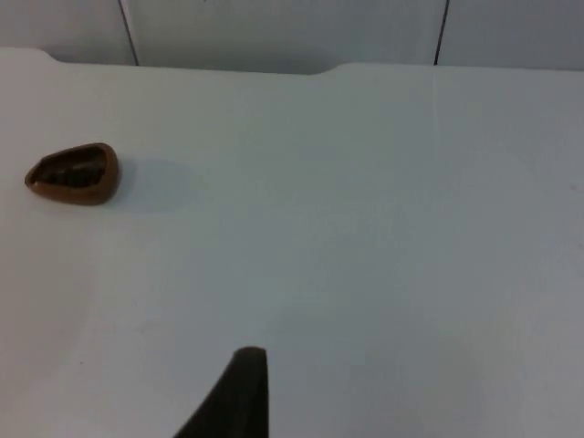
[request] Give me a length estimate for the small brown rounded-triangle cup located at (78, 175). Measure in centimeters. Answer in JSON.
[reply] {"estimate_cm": 9.4}
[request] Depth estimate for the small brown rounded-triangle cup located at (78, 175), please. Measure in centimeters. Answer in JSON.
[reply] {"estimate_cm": 59.1}
